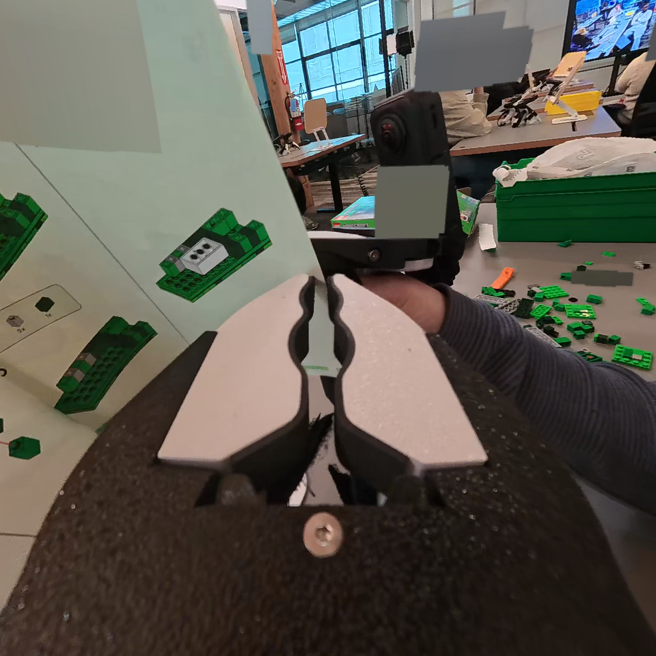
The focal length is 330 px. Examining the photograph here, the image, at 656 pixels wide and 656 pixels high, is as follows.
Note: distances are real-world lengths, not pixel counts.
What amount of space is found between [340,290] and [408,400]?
0.049 m

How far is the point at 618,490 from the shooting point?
0.776ft

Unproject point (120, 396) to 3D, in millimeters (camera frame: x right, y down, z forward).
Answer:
(-114, 37, 184)

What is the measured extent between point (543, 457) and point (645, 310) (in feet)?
1.801

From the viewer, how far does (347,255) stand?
0.160 m

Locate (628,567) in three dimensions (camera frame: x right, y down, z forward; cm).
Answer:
(21.0, 16.6, 25.5)

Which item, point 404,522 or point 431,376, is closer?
point 404,522

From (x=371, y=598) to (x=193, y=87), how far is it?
0.415 ft

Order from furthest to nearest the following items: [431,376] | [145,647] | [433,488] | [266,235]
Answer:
[266,235]
[431,376]
[433,488]
[145,647]

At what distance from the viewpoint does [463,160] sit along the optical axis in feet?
7.088

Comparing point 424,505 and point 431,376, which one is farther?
point 431,376

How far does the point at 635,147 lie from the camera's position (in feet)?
1.859

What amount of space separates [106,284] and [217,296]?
0.164 ft

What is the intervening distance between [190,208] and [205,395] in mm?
77

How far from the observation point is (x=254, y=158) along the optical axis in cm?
10.7

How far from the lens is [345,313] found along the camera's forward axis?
10.4 cm

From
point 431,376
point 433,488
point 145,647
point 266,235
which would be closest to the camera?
point 145,647

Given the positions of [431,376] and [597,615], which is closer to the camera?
[597,615]

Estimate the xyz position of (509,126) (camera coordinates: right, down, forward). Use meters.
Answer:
(1.249, -1.404, 2.238)

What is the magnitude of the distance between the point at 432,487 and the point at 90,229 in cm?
14.7

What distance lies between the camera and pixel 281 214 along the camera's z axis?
120 mm

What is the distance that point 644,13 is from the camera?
3934mm

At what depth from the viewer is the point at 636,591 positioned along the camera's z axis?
0.244 meters
